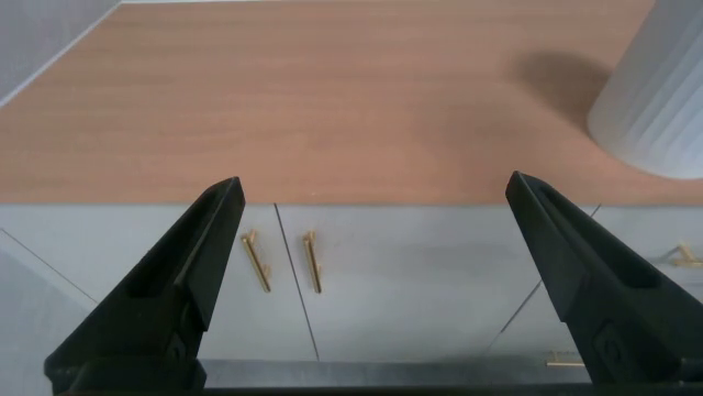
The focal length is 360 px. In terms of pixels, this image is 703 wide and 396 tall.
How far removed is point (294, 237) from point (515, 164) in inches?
11.67

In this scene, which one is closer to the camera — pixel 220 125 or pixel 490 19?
pixel 220 125

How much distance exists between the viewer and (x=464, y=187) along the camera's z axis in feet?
1.353

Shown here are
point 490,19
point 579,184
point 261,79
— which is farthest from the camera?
point 490,19

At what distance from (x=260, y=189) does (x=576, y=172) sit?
0.378 metres

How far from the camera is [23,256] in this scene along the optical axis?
1.829 ft

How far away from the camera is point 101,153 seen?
17.80 inches

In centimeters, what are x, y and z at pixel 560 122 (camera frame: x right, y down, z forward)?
(29.5, -11.0, 49.9)

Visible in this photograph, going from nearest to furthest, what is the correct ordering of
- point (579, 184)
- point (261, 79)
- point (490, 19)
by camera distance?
point (579, 184), point (261, 79), point (490, 19)

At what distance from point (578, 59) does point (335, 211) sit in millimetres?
530

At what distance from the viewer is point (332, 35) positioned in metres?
0.675

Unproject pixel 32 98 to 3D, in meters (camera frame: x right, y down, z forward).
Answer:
(-0.488, -0.156, 0.537)

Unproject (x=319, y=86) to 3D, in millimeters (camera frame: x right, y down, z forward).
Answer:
(-50, -177, 554)

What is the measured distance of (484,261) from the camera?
535mm

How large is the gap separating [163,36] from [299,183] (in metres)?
0.489

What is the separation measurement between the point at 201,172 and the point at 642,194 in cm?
52.0

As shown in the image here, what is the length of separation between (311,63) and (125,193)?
35.3 cm

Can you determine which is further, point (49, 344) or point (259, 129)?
point (49, 344)

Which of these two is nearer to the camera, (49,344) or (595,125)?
(595,125)

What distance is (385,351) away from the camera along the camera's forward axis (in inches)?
38.08

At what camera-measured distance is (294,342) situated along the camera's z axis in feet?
2.981

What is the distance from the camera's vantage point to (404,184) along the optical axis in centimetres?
41.5

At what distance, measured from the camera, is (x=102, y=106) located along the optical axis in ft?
1.710
